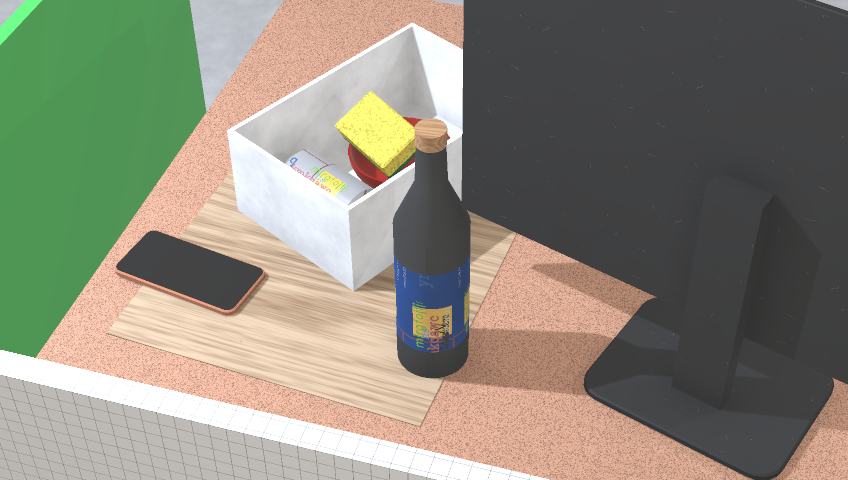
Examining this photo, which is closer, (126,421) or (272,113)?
(126,421)

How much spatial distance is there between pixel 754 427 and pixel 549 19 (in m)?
0.458

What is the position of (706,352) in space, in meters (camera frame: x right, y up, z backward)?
(0.278, -0.111, -1.325)

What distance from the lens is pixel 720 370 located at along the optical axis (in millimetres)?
1328

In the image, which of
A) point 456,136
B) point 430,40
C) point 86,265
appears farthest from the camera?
point 86,265

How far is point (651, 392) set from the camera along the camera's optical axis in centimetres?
138.0

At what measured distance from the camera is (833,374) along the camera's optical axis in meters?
1.278

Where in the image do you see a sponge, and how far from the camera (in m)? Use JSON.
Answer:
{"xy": [379, 134], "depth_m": 1.575}

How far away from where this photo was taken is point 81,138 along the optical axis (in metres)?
1.842

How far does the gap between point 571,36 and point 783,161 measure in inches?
8.74

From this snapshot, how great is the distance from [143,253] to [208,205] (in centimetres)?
11.2

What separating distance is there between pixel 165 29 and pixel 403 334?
0.849 metres

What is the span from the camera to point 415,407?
1.380 m

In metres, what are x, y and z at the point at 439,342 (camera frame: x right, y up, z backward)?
(0.016, -0.104, -1.373)

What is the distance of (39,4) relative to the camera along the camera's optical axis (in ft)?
5.486

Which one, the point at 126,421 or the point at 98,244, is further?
the point at 98,244

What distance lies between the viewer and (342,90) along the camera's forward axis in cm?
163.7

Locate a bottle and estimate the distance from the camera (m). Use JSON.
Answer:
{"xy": [432, 263], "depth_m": 1.296}

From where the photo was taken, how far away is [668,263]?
1325 mm
